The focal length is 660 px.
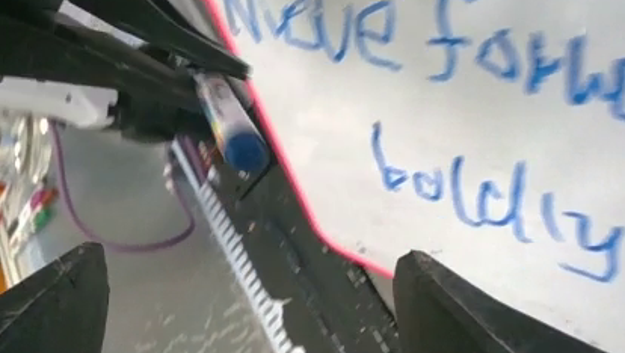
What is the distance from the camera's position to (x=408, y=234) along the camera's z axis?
0.44 meters

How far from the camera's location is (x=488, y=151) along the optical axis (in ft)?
1.07

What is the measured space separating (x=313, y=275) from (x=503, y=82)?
1.119 ft

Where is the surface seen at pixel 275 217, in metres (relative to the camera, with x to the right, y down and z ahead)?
(-0.037, 0.040, 0.627)

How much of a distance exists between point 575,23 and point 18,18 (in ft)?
0.62

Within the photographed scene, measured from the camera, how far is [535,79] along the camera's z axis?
272 mm

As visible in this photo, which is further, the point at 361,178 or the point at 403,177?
the point at 361,178

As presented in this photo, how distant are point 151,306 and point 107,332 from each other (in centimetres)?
10.6

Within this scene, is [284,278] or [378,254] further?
[284,278]

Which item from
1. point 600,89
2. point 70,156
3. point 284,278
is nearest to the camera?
point 600,89

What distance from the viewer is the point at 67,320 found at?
0.362 ft

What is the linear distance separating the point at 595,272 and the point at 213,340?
17.24 inches

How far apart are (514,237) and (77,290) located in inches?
11.25

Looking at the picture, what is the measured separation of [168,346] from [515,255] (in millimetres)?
473

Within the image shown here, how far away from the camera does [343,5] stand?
32.2cm

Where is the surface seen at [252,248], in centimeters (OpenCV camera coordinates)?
(-6.0, 7.1, 64.4)

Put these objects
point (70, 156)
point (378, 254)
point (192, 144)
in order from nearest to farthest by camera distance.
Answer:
point (378, 254), point (192, 144), point (70, 156)

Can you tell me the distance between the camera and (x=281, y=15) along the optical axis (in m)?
0.36

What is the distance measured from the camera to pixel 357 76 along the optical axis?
1.169ft

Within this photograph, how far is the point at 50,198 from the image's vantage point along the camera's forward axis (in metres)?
0.95

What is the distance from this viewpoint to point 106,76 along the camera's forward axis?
21.5cm

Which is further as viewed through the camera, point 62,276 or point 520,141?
point 520,141

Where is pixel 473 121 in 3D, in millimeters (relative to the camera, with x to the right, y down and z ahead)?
(76, -26, 318)
